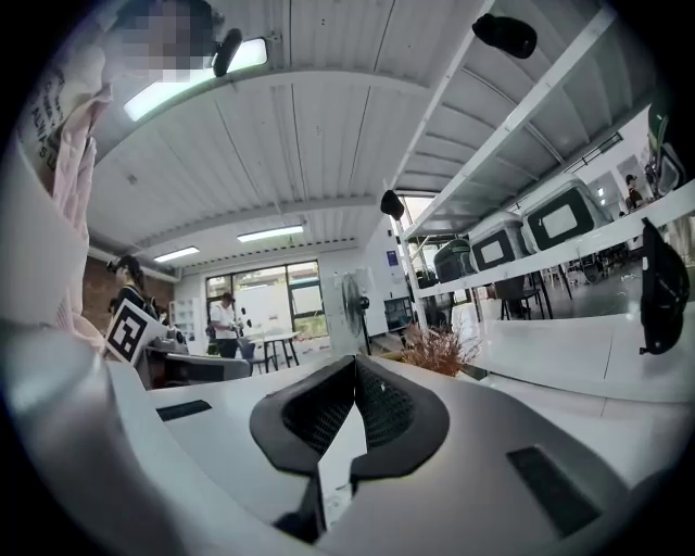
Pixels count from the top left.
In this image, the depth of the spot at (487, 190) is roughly 0.68 m.
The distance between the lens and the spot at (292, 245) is 4.19 m.
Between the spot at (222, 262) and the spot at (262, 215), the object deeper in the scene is the spot at (222, 262).
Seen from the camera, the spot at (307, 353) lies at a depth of 3.54 m.
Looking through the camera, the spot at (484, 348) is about 0.71 m away.
